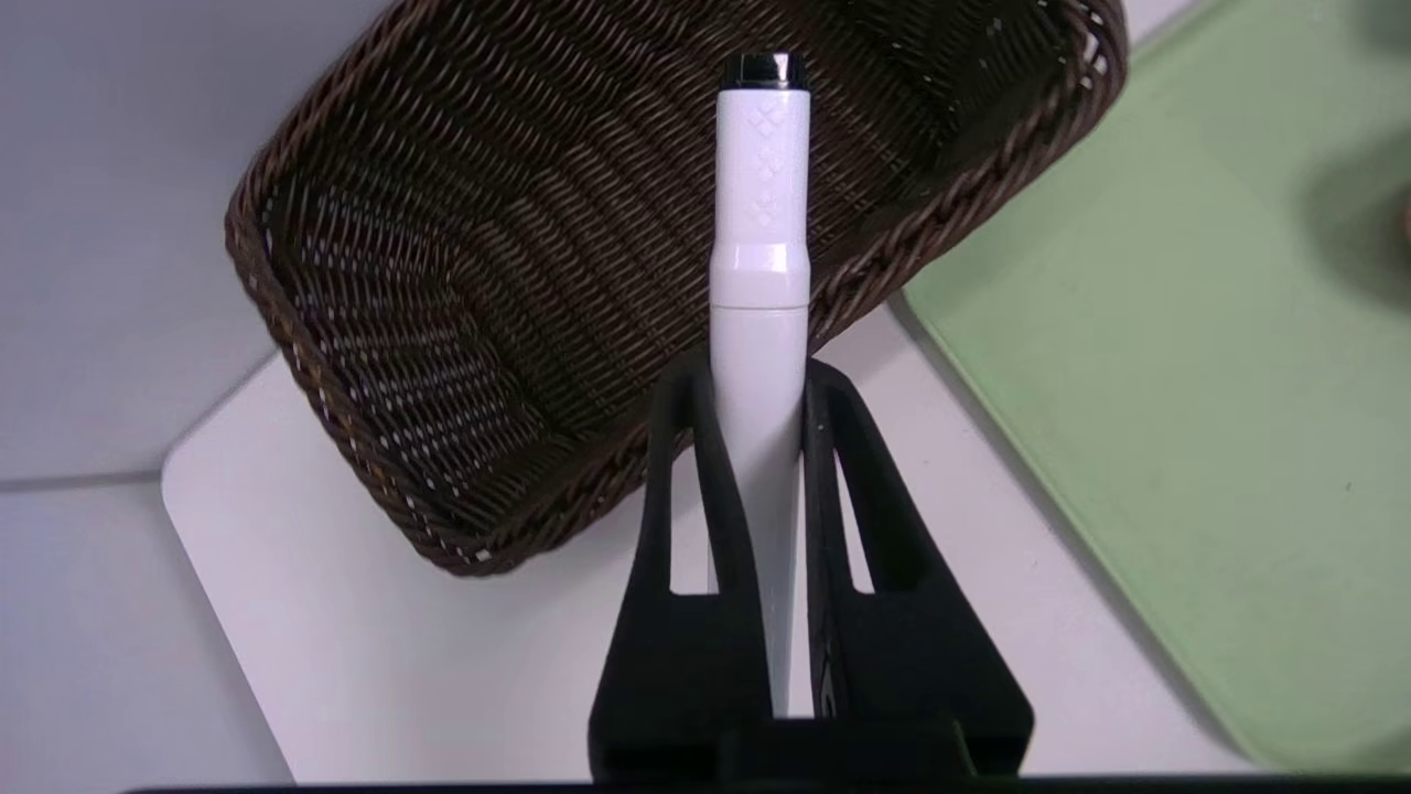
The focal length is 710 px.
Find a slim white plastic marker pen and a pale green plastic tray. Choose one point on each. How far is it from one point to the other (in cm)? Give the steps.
Slim white plastic marker pen: at (762, 103), depth ≈ 10.8 cm
Pale green plastic tray: at (1163, 315), depth ≈ 28.0 cm
Difference across the image ≈ 17.4 cm
Depth difference = 28.0 - 10.8 = 17.2 cm
Distance = √(difference across the image² + depth difference²) = √(17.4² + 17.2²) = 24.5 cm
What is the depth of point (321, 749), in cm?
39.7
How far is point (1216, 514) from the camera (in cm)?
27.2
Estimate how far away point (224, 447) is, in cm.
42.7
